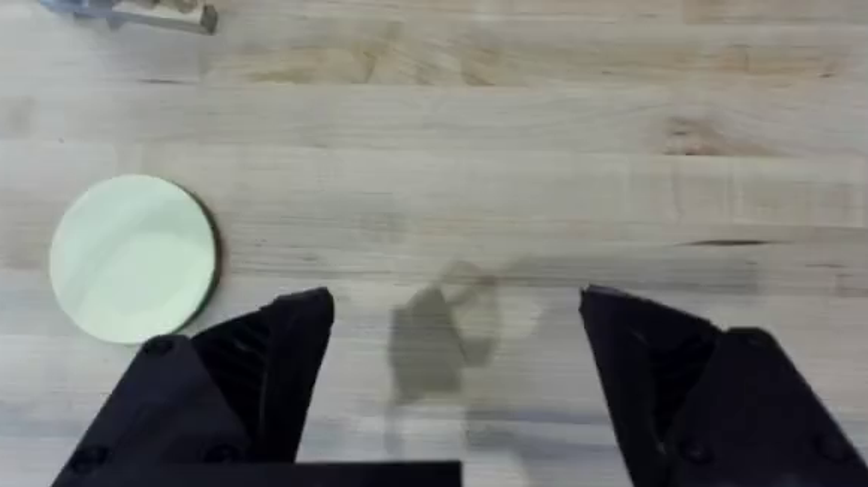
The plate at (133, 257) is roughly 12 centimetres across.
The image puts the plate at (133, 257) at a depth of 38 centimetres.
